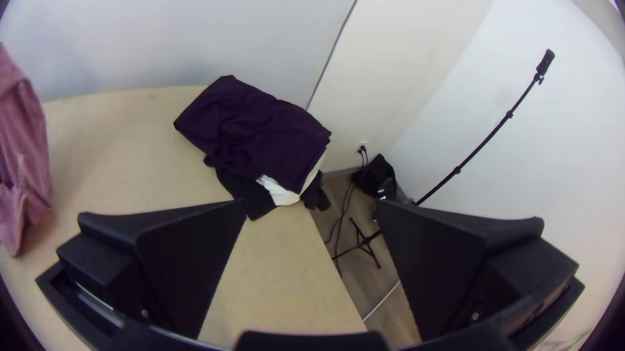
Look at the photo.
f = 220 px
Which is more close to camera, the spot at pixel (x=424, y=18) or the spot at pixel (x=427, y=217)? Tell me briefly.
The spot at pixel (x=427, y=217) is in front.

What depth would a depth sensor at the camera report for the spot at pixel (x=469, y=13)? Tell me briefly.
Estimated at 837 millimetres.

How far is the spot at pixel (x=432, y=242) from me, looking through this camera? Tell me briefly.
The spot at pixel (x=432, y=242) sits about 61 millimetres away.

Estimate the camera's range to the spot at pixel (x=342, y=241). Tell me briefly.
About 1366 millimetres from the camera.

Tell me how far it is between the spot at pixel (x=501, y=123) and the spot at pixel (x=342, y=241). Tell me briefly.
roughly 1153 millimetres

